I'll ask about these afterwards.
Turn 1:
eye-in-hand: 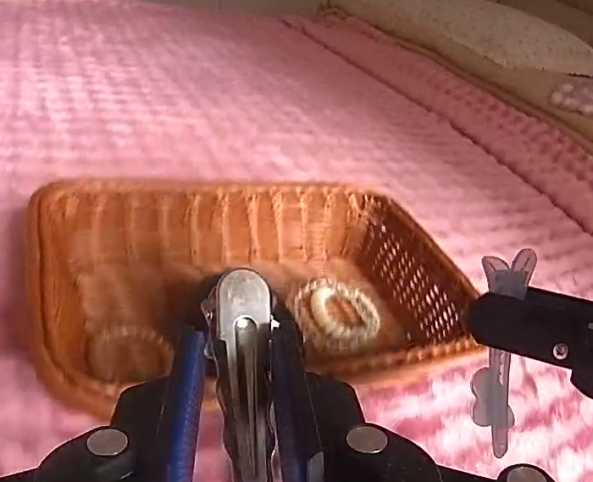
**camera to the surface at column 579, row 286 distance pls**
55 cm

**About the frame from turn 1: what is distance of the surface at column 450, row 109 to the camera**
99 cm

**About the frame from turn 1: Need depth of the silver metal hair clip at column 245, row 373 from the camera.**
12 cm

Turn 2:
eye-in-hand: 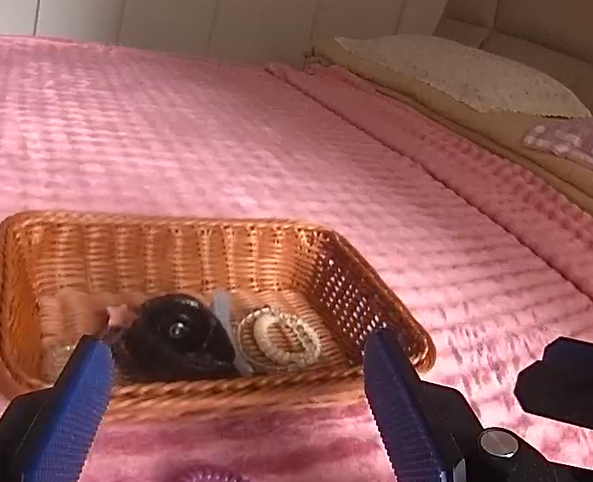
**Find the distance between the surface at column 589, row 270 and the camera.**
73 cm

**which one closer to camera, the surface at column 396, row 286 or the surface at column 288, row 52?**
the surface at column 396, row 286

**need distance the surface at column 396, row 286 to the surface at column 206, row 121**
49 cm

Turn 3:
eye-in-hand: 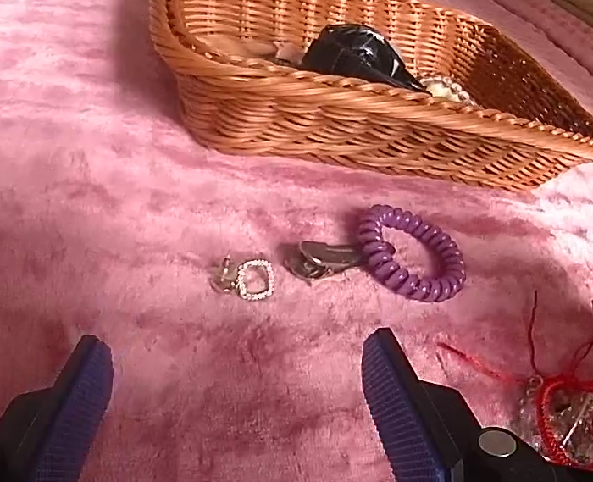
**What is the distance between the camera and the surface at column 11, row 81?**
24 cm

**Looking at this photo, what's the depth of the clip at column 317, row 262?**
21 cm

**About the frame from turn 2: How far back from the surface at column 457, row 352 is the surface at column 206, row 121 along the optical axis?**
40 cm

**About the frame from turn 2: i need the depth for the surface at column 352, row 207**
71 cm

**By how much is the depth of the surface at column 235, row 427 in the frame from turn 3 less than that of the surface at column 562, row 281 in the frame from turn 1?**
40 cm

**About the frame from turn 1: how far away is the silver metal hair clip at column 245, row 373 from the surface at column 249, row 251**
30 cm

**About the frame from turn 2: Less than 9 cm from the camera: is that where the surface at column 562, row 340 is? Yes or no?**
no

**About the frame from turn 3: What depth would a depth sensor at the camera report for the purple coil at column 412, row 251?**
24 cm

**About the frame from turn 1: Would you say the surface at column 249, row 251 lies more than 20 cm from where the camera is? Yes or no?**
yes

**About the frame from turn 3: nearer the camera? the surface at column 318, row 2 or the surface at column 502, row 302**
the surface at column 502, row 302

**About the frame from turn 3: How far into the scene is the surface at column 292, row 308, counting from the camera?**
19 cm

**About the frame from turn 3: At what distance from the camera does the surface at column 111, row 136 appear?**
23 cm

